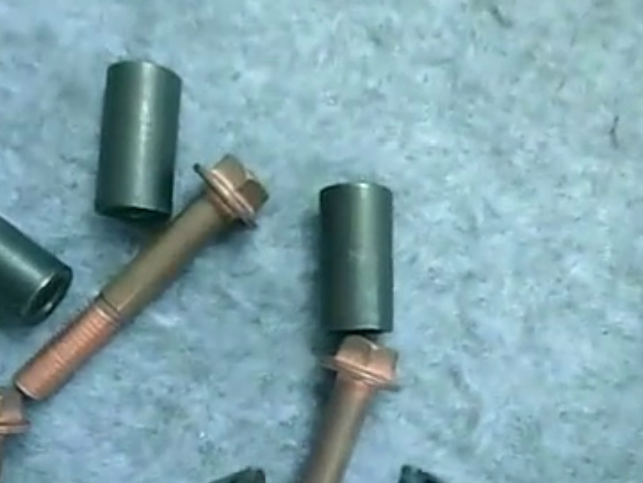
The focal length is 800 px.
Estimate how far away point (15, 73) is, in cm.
19.8
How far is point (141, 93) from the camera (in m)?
0.185
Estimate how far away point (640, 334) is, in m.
0.203
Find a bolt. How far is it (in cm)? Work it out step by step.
Location: (230, 200)
Edges: (49, 397), (244, 170)
Size in the image = √((244 - 49)² + (397 - 170)²) = 299 px
Real size ≈ 7.1 cm
Distance from the camera = focal length × real size / size in the image = 800 × 7.1 / 299 = 19.0 cm
